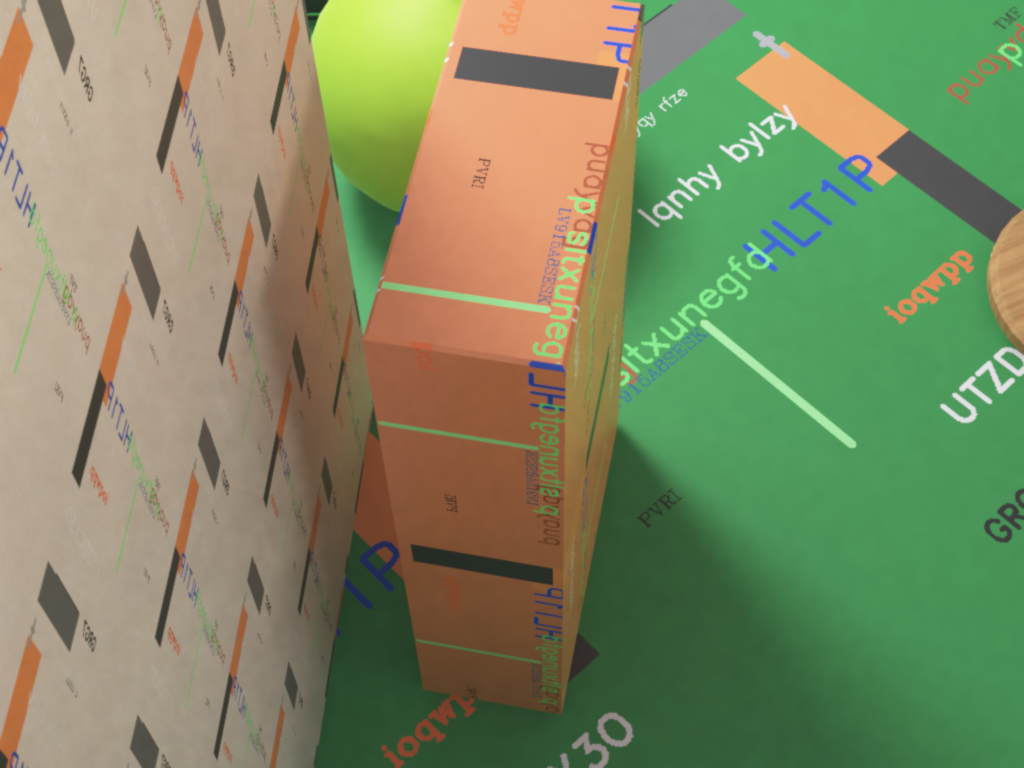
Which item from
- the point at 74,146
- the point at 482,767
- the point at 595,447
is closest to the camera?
the point at 74,146

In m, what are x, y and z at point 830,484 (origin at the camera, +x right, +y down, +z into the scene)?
(0.088, 0.028, 0.461)

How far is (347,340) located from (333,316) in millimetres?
23

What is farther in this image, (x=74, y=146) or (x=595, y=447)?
(x=595, y=447)

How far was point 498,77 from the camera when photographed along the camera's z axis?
1.058 feet

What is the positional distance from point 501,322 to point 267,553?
0.279 ft

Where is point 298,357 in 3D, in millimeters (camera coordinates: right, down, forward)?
(-47, -6, 363)

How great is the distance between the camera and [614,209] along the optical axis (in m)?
0.34

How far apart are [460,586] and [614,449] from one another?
0.354ft

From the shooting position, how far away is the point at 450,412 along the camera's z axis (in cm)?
30.7

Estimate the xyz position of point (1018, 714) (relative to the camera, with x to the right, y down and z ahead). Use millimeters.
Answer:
(129, 84, 424)

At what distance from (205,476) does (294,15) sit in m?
0.10

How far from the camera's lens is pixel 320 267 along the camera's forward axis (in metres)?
0.38

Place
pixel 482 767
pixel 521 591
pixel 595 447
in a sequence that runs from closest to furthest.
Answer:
1. pixel 521 591
2. pixel 595 447
3. pixel 482 767

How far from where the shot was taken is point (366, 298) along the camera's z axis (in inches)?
19.58

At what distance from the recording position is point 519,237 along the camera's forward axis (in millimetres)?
302

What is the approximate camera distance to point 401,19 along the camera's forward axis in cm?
45.5

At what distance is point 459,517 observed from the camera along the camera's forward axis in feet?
1.12

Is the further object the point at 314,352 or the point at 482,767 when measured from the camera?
the point at 482,767

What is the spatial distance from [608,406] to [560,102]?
117 millimetres

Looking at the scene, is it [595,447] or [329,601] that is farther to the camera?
[329,601]

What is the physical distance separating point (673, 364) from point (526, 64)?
0.17m

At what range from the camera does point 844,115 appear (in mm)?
531
